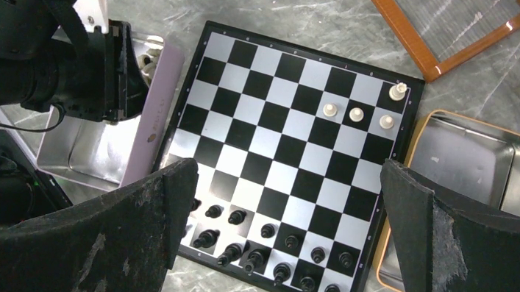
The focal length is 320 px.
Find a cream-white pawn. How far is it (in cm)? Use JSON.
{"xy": [387, 121], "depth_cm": 35.7}
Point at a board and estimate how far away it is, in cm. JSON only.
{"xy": [289, 159], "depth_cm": 37.3}
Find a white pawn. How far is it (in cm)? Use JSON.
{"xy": [397, 90], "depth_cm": 34.6}
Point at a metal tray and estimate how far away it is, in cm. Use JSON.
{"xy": [473, 156], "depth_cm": 36.6}
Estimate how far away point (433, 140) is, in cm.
37.3
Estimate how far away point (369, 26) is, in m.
0.401
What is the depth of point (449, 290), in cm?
8.0
